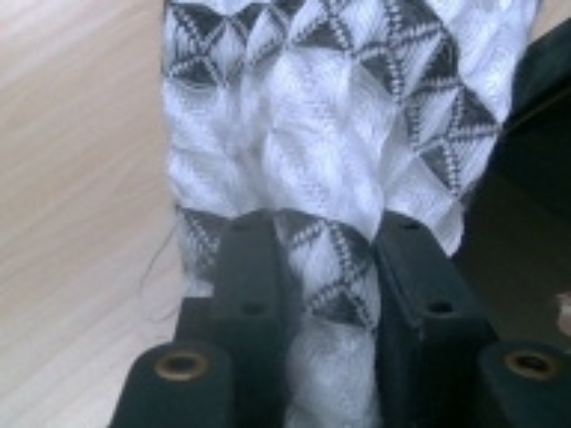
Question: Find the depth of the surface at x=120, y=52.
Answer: 36.8 cm

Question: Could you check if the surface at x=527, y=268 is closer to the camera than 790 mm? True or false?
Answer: true

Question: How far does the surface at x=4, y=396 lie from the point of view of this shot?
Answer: 28.1 cm

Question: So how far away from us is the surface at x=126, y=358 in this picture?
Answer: 29.6 cm

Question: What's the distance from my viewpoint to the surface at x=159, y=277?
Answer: 31.4 cm

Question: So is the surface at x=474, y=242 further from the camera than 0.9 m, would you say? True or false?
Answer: false

